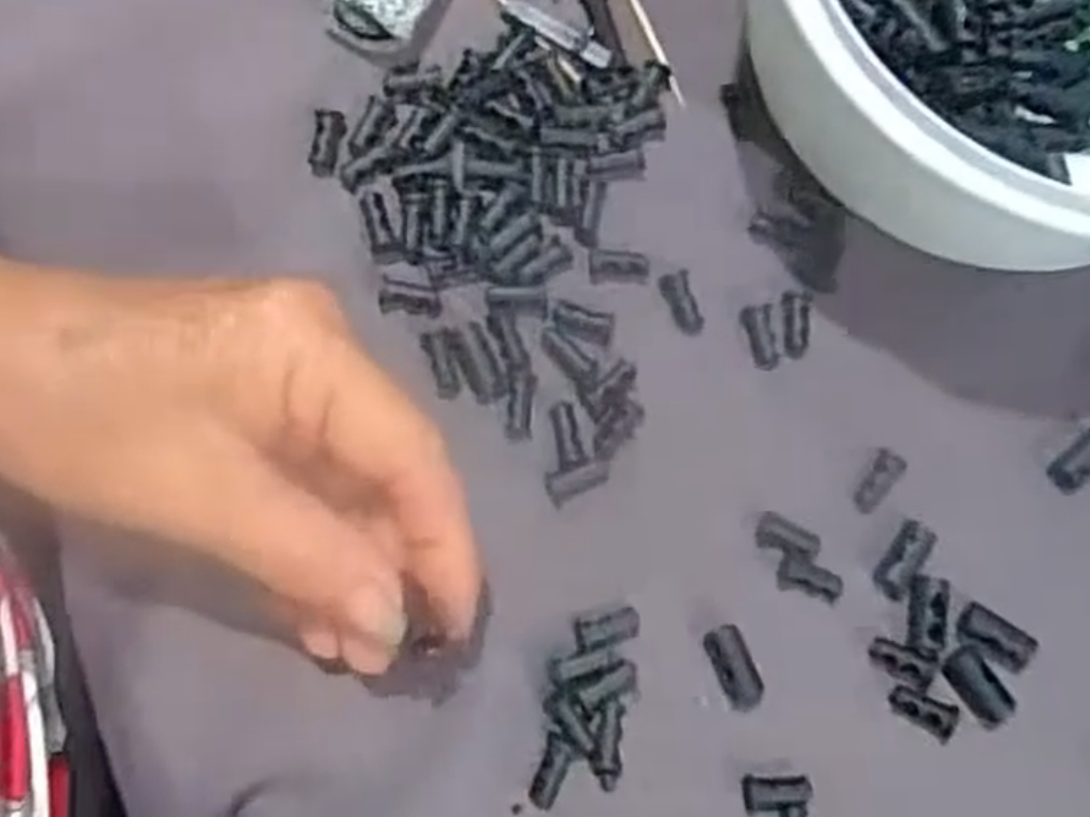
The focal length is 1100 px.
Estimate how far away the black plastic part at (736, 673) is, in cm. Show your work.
Endpoints: (716, 627), (753, 709)
True span ≈ 2.3 cm
Span in pixels = √((753 − 716)² + (709 − 627)²) = 90 px
Distance = focal length × true span / span in pixels = 1100 × 2.3 / 90 = 28.1 cm
